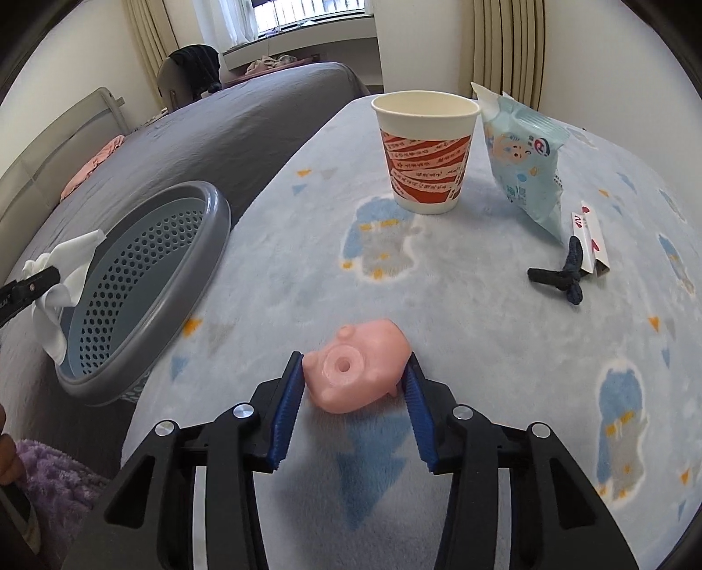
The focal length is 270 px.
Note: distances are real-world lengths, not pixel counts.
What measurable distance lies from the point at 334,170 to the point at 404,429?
0.742 feet

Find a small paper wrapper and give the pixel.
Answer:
(590,239)

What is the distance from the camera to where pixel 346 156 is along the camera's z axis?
252 millimetres

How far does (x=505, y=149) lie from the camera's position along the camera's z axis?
126 mm

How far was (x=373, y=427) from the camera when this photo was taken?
0.112 meters

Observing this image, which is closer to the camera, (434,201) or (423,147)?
(423,147)

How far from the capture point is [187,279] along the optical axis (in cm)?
15.7

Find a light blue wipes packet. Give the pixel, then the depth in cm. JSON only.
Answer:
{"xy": [527, 162], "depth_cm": 12.1}

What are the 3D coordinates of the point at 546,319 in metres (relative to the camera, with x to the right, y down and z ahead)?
(0.112, 0.011, 0.127)

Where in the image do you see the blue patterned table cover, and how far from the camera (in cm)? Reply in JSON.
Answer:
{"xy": [272, 281], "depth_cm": 16.7}

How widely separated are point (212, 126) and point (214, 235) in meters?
0.431

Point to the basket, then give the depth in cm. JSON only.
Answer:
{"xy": [193, 272], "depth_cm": 16.2}

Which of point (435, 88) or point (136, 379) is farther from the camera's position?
point (435, 88)

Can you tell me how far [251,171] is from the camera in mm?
505

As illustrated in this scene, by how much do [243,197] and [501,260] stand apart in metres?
0.514

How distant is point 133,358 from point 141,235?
0.249 m

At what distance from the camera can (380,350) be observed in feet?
0.340

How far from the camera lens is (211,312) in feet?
0.524

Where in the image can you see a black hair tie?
(562,276)

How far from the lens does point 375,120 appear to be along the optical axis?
1.020 ft

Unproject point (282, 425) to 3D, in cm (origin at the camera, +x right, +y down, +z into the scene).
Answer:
(-2.2, 3.9, 7.6)

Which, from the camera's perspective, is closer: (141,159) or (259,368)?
(259,368)

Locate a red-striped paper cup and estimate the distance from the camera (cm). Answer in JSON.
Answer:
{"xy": [426, 154], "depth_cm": 14.1}
